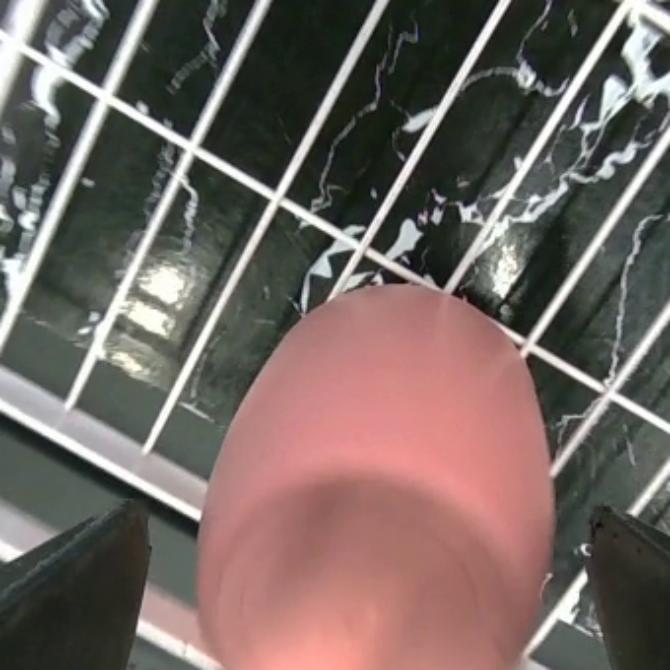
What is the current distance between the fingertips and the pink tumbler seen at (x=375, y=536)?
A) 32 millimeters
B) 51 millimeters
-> A
